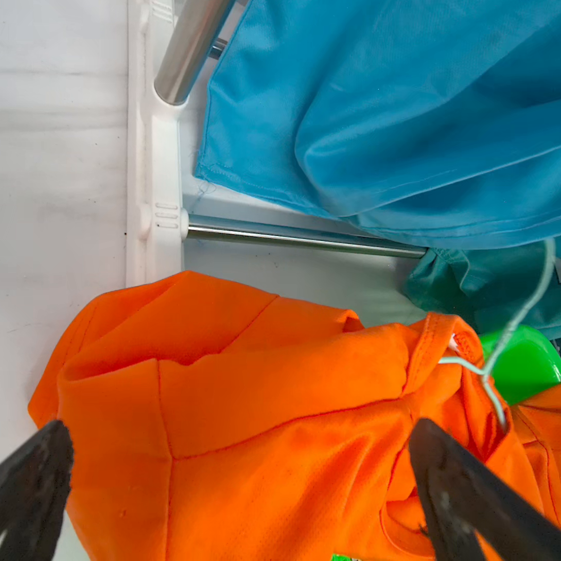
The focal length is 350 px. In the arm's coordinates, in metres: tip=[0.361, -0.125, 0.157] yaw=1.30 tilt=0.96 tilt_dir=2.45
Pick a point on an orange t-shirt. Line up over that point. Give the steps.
Orange t-shirt: pixel (242, 409)
Spot straight below the gripper: (201, 431)
Offset right in the picture ≈ 0.015 m
Offset up in the picture ≈ 0.006 m
Picture right, in the arm's axes = (cos(yaw), sin(yaw)) = (cos(1.30), sin(1.30)) = (0.267, 0.964)
Picture up, in the arm's axes = (-sin(yaw), cos(yaw)) = (-0.964, 0.267)
Move = offset right × picture right + offset up × picture up = 0.015 × (0.267, 0.964) + 0.006 × (-0.964, 0.267) = (-0.002, 0.016) m
New position = tip + move = (0.361, -0.125) + (-0.002, 0.016) = (0.359, -0.109) m
Length of the move = √((-0.002)² + 0.016²) = 0.016 m
Already lined up (within 0.02 m)? 0.016 < 0.02, so yes
